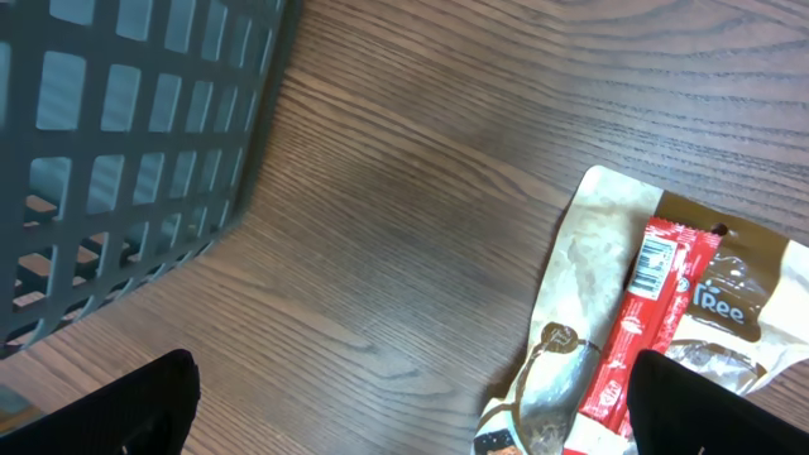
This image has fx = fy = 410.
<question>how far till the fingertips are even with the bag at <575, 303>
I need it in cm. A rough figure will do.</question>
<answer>The bag at <575, 303> is 14 cm ahead.</answer>
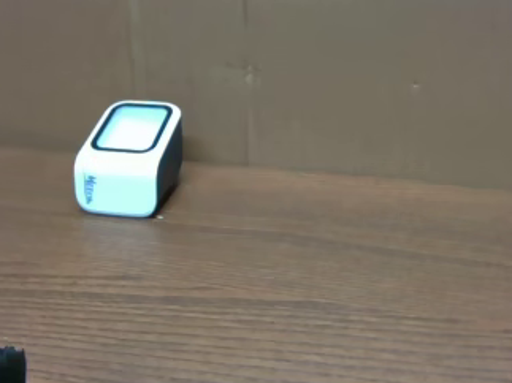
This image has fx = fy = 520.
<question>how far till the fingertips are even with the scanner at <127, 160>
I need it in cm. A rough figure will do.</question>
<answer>The scanner at <127, 160> is 40 cm ahead.</answer>
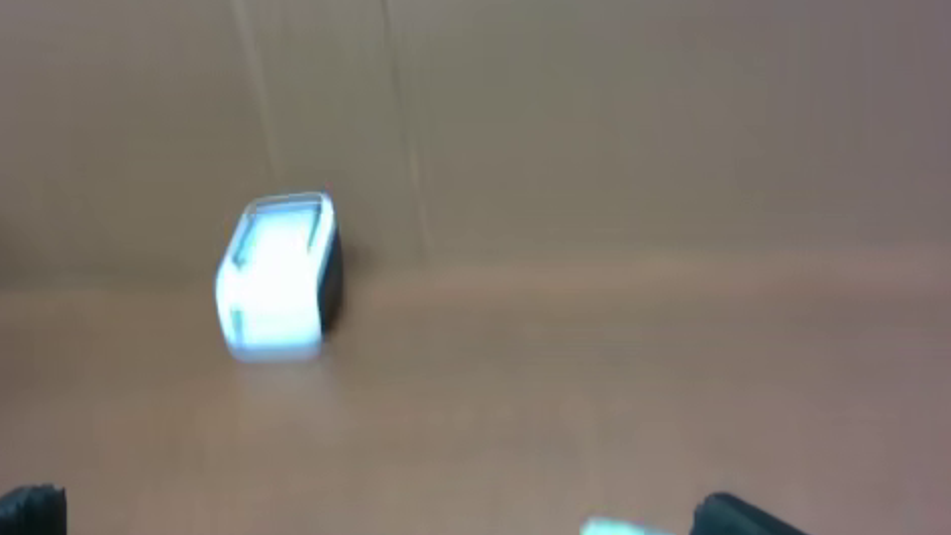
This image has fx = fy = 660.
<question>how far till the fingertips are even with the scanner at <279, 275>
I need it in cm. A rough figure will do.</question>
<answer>The scanner at <279, 275> is 42 cm ahead.</answer>
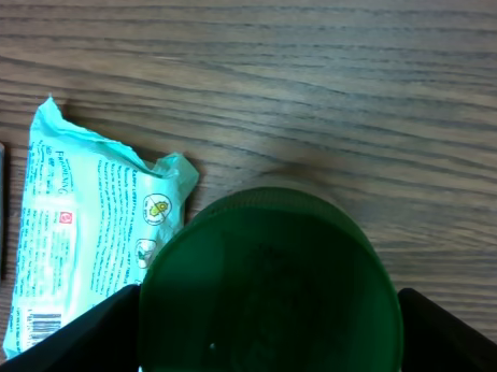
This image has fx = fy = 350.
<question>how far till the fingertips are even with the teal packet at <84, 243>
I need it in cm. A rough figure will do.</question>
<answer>The teal packet at <84, 243> is 5 cm ahead.</answer>
